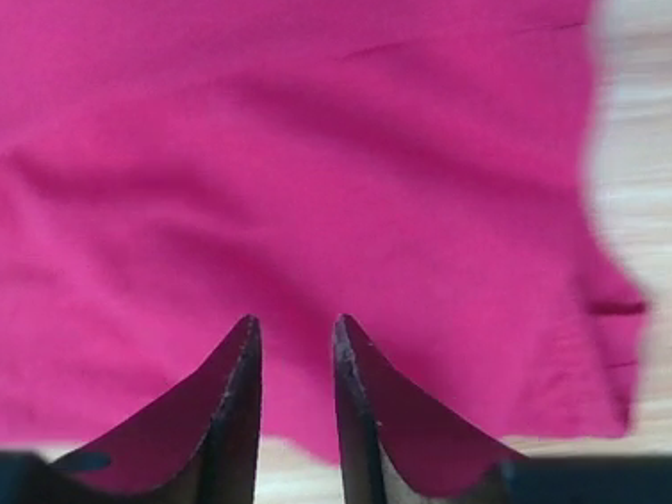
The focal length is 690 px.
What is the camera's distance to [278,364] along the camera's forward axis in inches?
10.31

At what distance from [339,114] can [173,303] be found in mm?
95

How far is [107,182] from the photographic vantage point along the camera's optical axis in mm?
243

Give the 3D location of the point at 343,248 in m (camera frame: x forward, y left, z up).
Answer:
(0.243, -0.002, 0.001)

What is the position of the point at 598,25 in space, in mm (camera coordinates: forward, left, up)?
(212, -80, 69)

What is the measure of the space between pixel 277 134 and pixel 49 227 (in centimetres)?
9.7

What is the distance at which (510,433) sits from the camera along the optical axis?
0.859ft

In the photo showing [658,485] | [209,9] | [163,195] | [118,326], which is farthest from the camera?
[118,326]

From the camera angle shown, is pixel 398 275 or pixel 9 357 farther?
pixel 9 357

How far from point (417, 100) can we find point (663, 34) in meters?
0.076

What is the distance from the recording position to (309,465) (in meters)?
0.290

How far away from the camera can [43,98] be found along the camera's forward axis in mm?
237

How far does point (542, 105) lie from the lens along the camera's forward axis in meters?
0.221

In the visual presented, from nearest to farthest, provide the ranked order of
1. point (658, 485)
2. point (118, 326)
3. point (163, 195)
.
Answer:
point (658, 485) < point (163, 195) < point (118, 326)

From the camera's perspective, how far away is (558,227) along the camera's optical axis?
0.772ft

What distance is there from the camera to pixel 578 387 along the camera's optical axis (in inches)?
9.90

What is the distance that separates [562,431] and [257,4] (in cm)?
18.7

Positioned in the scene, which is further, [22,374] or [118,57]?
[22,374]

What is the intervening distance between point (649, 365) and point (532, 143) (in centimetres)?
9.5

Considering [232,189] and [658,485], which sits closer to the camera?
[658,485]

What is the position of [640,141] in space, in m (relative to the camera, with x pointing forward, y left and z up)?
(0.224, -0.097, 0.035)

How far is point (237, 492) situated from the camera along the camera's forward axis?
0.091 meters

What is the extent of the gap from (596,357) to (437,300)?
5.8 cm
